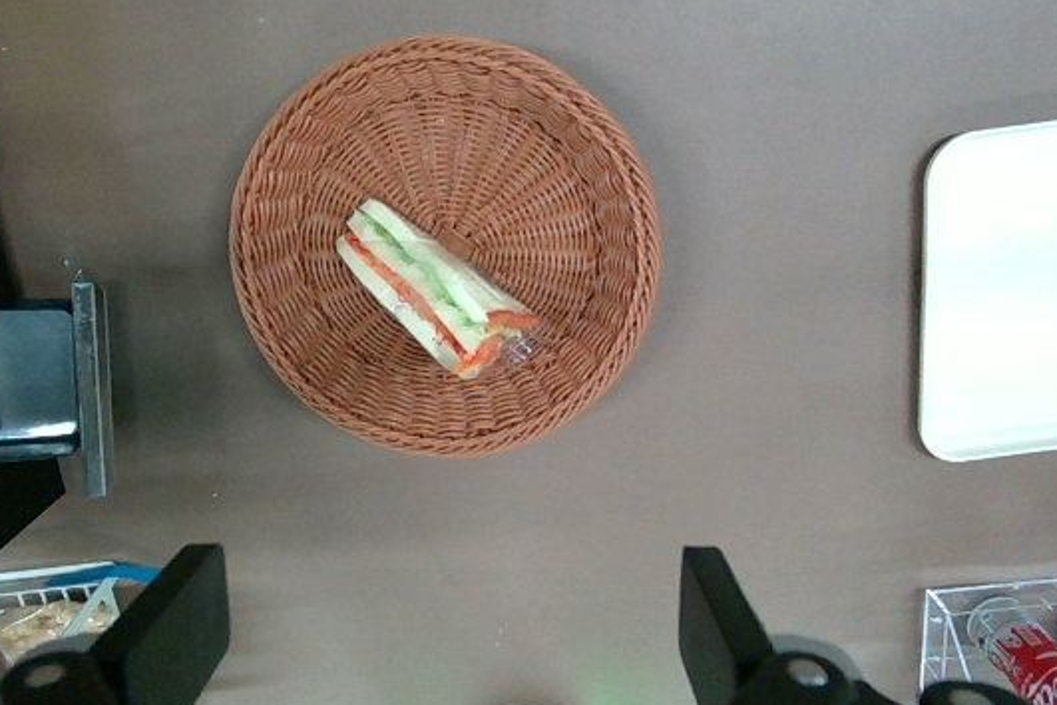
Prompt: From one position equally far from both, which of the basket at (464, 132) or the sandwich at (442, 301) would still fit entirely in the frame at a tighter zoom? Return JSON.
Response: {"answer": "the sandwich"}

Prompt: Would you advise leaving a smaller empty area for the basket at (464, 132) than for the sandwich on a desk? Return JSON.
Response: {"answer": "no"}

